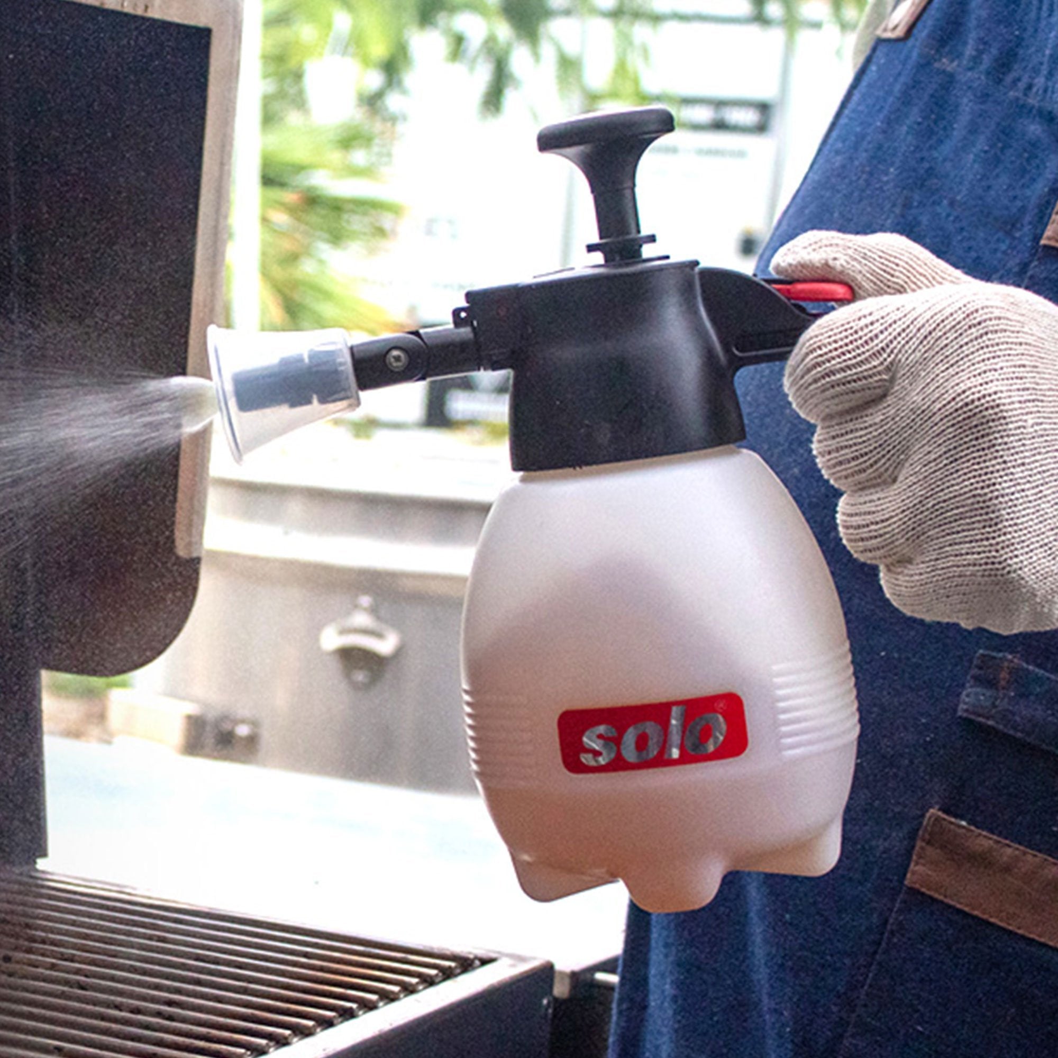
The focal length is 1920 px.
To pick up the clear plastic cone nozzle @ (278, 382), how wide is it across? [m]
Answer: about 0.047 m
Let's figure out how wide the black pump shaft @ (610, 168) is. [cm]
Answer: about 4.6 cm
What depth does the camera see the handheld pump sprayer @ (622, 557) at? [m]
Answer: about 0.645 m
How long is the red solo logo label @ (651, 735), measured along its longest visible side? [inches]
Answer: about 2.5 in
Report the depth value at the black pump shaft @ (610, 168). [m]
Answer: about 0.679 m
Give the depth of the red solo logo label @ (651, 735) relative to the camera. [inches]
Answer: about 25.5 in
